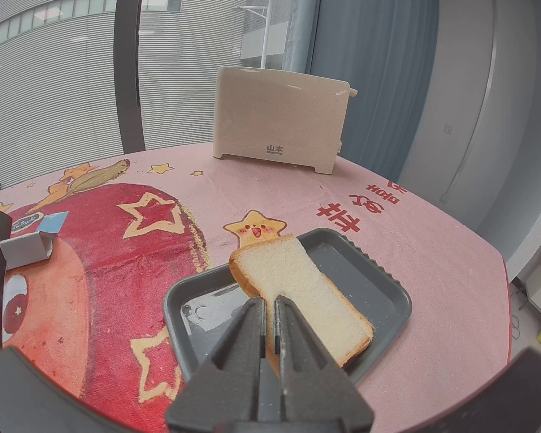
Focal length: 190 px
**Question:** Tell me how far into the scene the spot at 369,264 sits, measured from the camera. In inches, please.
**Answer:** 6.0 inches, roughly.

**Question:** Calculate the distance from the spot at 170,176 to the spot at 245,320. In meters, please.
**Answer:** 0.256 meters

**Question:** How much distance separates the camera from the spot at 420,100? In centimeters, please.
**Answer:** 87.0 centimeters, roughly.

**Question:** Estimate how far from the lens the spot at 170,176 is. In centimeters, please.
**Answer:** The spot at 170,176 sits about 25.9 centimeters away.

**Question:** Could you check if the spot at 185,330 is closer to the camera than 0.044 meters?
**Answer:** no

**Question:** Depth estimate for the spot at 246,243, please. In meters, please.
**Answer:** Looks like 0.174 meters.

